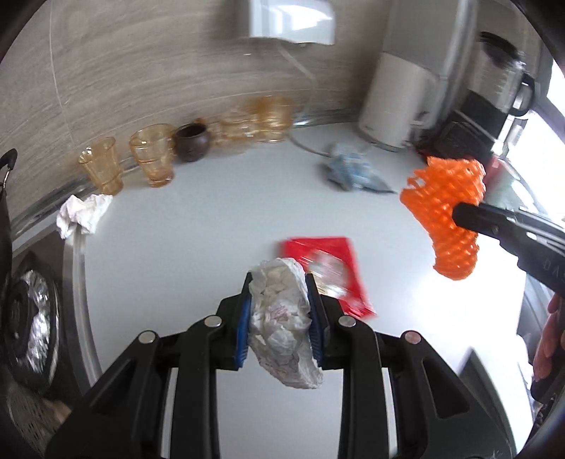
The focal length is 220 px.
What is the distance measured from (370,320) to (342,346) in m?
0.181

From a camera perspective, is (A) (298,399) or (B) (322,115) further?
(B) (322,115)

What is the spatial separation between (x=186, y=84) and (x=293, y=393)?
0.467 metres

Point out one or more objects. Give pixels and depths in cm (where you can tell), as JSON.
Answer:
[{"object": "net", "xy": [448, 211]}, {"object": "crumpled white wrapper", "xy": [280, 317], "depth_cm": 8.1}, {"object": "brown pot", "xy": [192, 142], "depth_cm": 32.9}, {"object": "stove burner", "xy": [31, 317]}, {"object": "red snack packet", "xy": [328, 268], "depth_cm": 25.0}, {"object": "crumpled white tissue", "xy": [82, 215]}]

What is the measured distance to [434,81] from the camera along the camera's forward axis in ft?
0.978

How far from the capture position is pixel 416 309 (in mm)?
224

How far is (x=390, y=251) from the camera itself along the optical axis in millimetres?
280

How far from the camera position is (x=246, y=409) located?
148 millimetres

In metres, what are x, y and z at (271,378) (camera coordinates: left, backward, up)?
(0.007, -0.170, -0.139)

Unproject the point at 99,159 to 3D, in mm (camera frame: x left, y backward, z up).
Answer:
(285, -245, 113)

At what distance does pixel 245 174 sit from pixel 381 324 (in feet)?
0.981

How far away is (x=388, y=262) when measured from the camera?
267mm

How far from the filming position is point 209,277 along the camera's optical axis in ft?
0.761

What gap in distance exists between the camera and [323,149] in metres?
0.432

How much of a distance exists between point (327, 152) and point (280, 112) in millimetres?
128

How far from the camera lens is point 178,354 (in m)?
0.062

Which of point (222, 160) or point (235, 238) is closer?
point (235, 238)

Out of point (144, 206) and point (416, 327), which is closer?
point (416, 327)
